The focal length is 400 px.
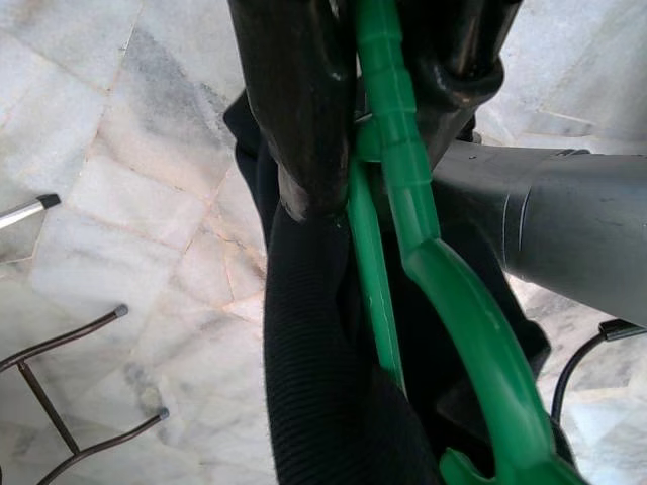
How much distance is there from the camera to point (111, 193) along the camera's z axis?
825mm

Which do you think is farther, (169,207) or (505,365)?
(169,207)

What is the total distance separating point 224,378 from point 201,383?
72 mm

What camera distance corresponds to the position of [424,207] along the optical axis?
0.198 feet

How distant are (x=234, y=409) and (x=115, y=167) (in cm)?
77.7

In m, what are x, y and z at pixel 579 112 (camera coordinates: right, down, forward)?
(0.494, -0.272, 0.774)

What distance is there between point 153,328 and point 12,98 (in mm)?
577

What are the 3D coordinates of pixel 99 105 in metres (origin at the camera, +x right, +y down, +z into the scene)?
(-0.418, -0.272, 0.735)

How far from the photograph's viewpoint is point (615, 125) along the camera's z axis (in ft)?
2.60

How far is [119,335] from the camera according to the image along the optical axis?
1030 millimetres

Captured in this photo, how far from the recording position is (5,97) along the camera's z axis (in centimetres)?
72.7

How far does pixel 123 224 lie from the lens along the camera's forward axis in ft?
2.83

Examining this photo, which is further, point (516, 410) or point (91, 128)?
point (91, 128)

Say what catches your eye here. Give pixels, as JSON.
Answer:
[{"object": "green hanger", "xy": [425, 254]}]

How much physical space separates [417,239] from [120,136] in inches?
33.20

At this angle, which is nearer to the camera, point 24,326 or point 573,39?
point 573,39

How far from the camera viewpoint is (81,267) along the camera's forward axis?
916 mm

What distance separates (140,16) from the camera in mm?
663
